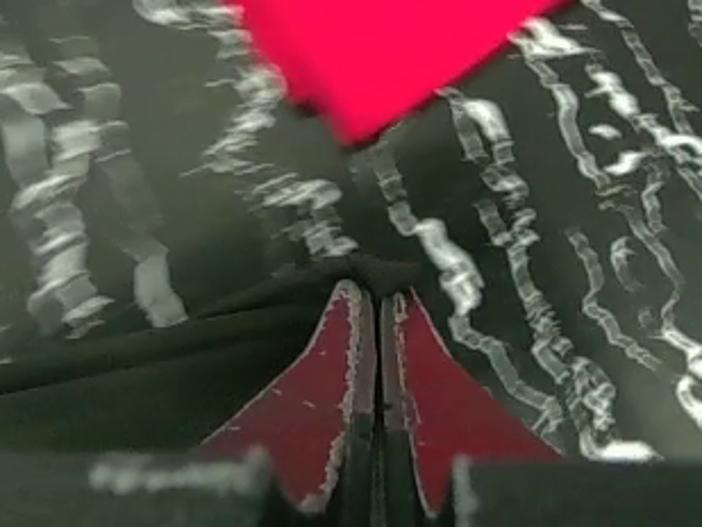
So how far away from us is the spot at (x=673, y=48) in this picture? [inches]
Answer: Approx. 18.8 in.
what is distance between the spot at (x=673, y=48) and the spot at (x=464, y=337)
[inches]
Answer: Approx. 7.8 in.
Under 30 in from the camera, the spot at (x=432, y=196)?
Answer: Yes.
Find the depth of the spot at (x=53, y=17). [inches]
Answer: Approx. 19.9 in.
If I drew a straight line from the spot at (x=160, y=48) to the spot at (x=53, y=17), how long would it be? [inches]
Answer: Approx. 2.6 in.
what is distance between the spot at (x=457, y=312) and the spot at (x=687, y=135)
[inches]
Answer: Approx. 6.2 in.
